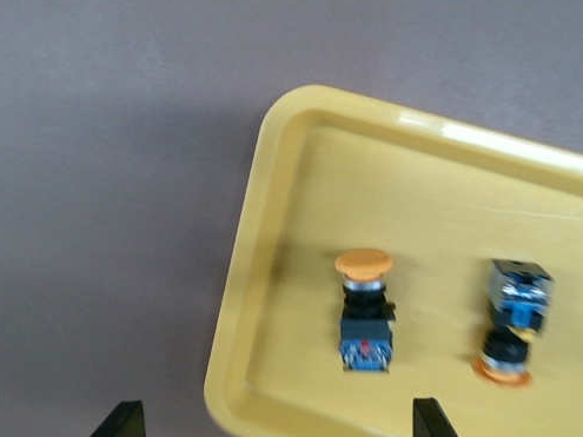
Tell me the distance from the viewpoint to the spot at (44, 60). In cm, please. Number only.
35.2
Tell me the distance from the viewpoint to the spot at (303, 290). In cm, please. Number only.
33.9
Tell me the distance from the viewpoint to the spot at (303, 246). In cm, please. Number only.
33.3
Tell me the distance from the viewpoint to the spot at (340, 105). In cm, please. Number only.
28.1
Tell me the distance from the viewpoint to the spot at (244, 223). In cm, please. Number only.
30.9
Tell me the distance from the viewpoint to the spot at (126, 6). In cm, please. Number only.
32.9
